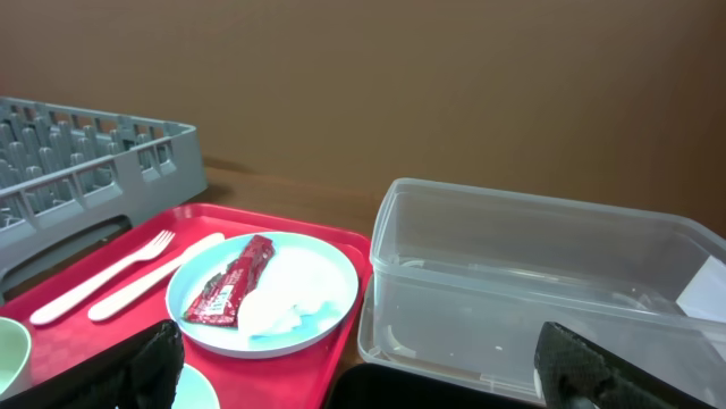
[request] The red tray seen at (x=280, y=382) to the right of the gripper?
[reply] no
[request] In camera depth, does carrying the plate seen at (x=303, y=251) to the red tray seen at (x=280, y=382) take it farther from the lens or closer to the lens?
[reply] closer
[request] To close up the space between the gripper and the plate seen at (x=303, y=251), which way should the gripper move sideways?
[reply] left
